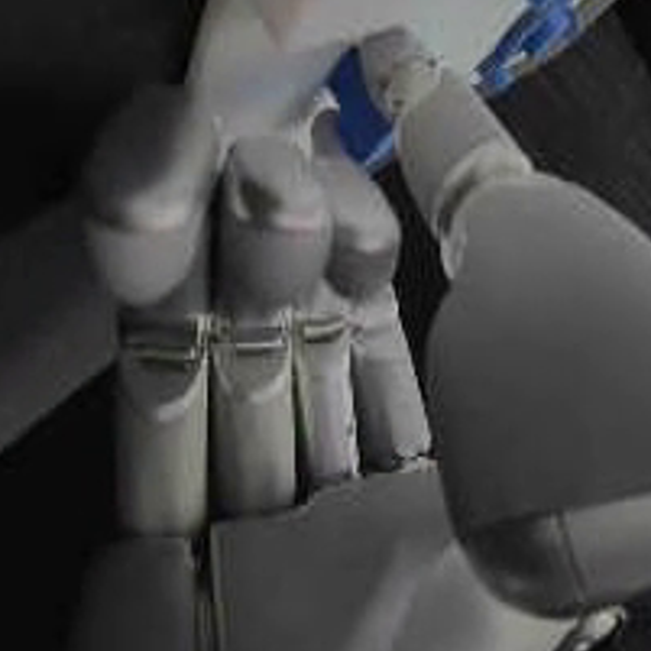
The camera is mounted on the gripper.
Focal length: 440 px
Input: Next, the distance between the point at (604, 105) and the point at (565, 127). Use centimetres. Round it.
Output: Roughly 48 cm.
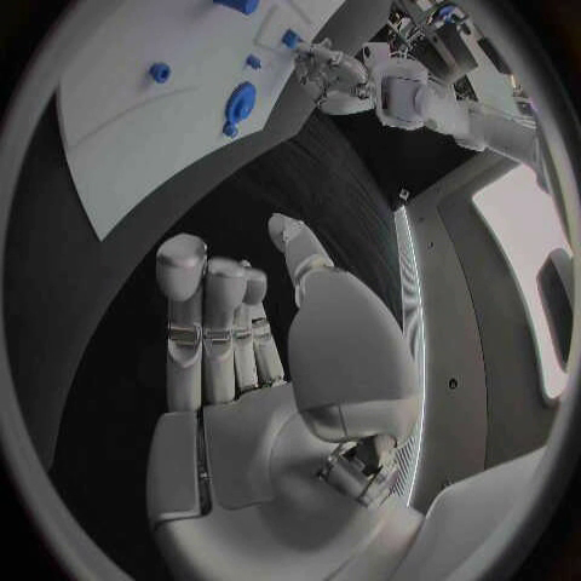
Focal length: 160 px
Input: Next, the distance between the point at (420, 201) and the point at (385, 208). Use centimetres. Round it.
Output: Roughly 81 cm.
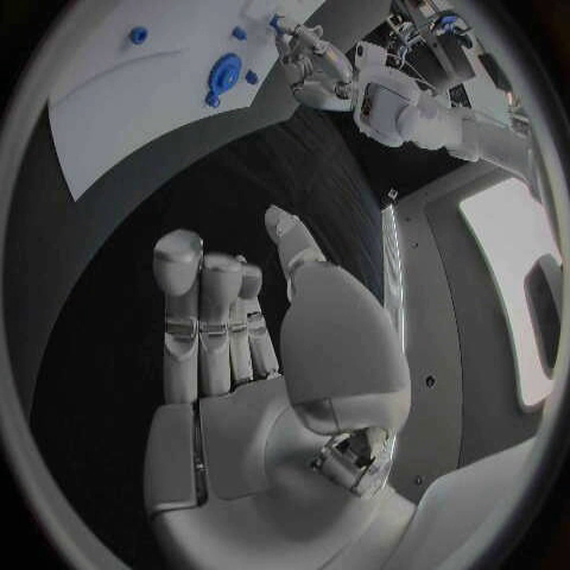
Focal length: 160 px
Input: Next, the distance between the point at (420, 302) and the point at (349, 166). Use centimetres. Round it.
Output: Roughly 175 cm.
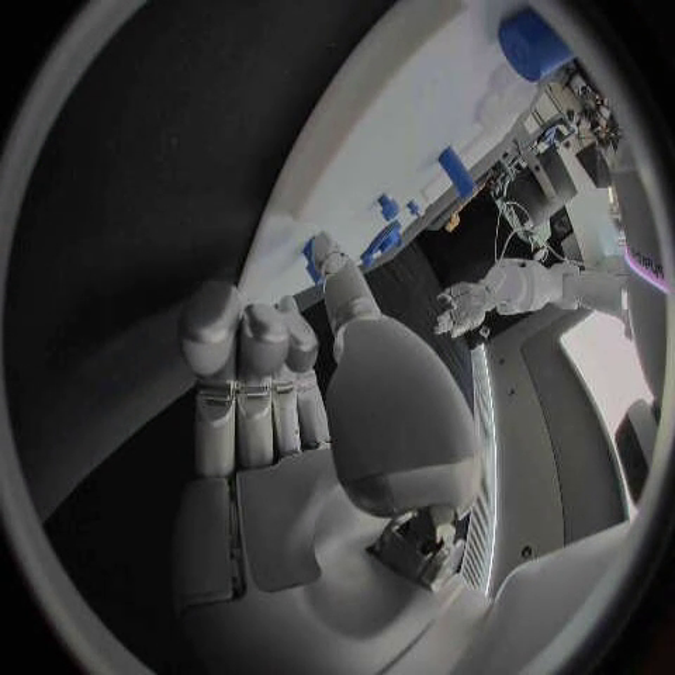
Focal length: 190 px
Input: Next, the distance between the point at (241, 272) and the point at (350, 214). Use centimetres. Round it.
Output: Roughly 9 cm.
